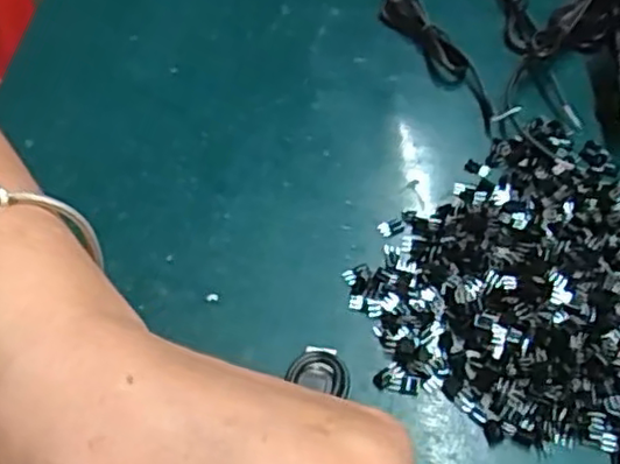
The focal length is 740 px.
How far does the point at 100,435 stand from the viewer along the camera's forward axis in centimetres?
14.7

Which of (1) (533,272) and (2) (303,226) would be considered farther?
(2) (303,226)

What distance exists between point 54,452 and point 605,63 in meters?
0.397

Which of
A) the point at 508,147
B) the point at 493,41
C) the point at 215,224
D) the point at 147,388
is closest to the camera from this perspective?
the point at 147,388

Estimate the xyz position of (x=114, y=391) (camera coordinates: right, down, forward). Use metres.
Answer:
(-0.041, 0.033, 0.154)

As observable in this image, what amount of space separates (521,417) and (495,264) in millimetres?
66

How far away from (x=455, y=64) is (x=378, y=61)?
0.143 feet

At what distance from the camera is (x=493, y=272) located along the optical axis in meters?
0.307

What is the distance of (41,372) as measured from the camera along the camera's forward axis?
6.27 inches

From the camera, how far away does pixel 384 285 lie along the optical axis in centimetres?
31.1

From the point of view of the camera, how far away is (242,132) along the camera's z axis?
0.377 m

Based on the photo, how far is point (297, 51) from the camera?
0.423 metres

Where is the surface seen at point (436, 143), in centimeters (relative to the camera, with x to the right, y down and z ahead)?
(6.4, -4.5, 37.5)

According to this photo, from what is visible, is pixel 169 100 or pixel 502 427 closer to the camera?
pixel 502 427

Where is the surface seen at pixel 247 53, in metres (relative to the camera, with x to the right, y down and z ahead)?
(-0.035, -0.101, 0.418)

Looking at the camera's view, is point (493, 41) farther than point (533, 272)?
Yes

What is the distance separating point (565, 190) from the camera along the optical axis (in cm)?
35.1

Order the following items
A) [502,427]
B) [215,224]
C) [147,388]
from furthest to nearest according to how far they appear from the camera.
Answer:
[215,224], [502,427], [147,388]

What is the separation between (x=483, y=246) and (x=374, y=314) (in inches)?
2.26

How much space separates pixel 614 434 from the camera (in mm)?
270

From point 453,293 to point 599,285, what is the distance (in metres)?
0.059

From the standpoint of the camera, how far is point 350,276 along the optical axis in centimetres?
31.3
